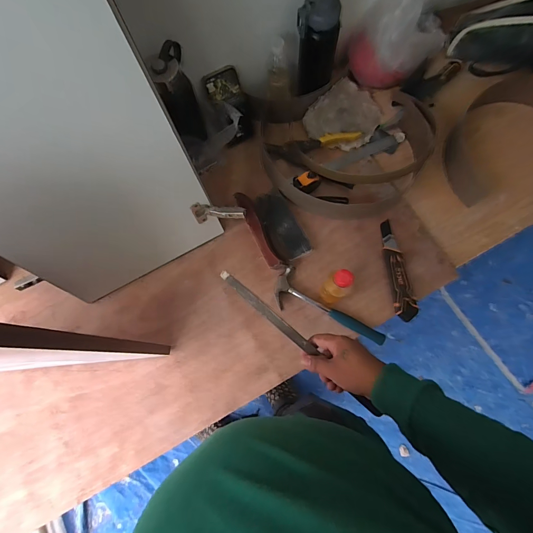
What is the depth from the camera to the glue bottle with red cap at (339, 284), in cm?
63.5
